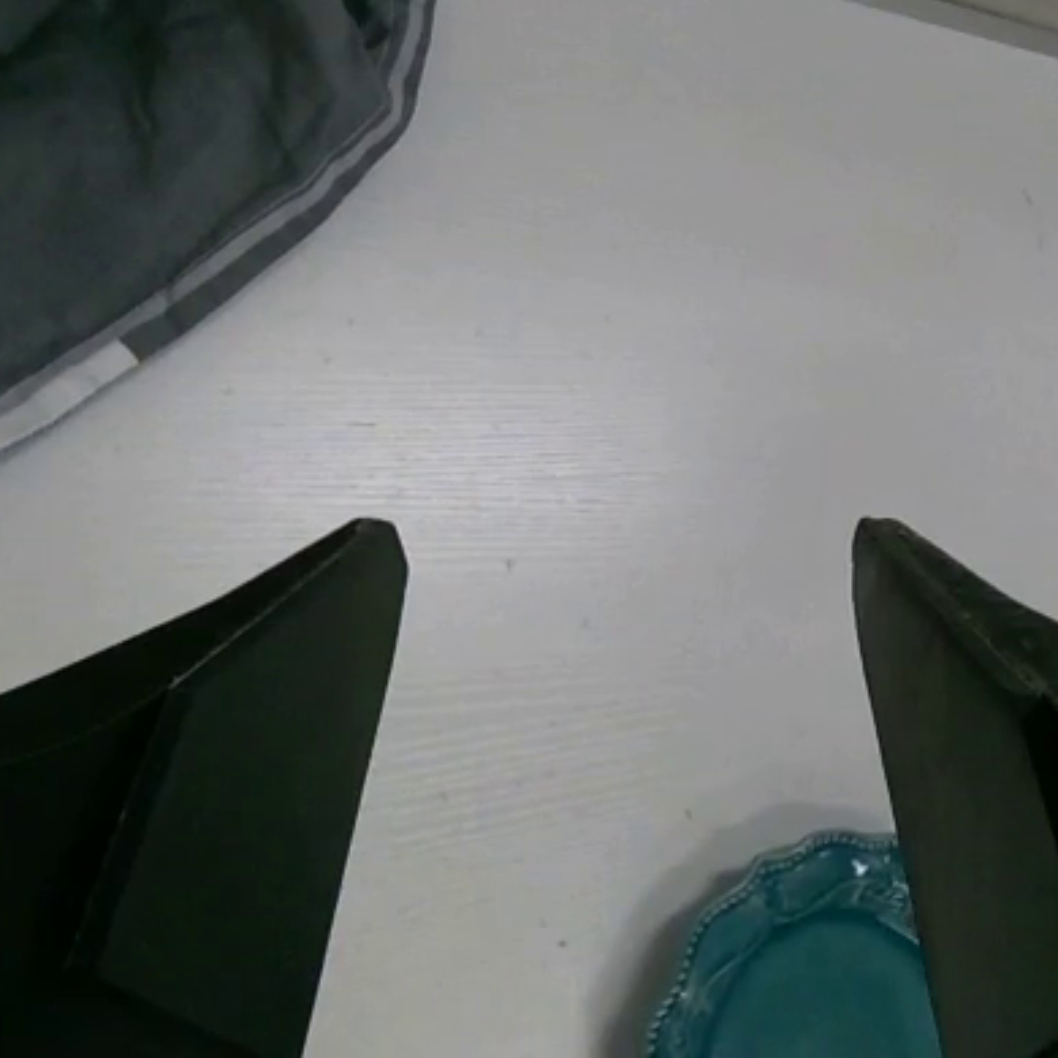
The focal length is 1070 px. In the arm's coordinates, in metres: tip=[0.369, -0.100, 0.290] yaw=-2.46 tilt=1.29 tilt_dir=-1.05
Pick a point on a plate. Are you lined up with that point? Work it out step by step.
Plate: pixel (801, 964)
Where the gripper would land if it went straight down: (272, 711)
Offset right in the image ≈ 0.223 m
Offset up in the image ≈ -0.095 m
Image right, in the arm's axes = (cos(yaw), sin(yaw)) = (cos(-2.46), sin(-2.46)) = (-0.777, -0.630)
Image up, in the arm's axes = (-sin(yaw), cos(yaw)) = (0.630, -0.777)
Move = offset right × image right + offset up × image up = 0.223 × (-0.777, -0.630) + (-0.095) × (0.630, -0.777) = (-0.233, -0.067) m
Target = tip + move = (0.369, -0.100) + (-0.233, -0.067) = (0.136, -0.167) m
Length of the move = √((-0.233)² + (-0.067)²) = 0.242 m
Lined up (within 0.02 m)? 0.242 ≥ 0.02, so no
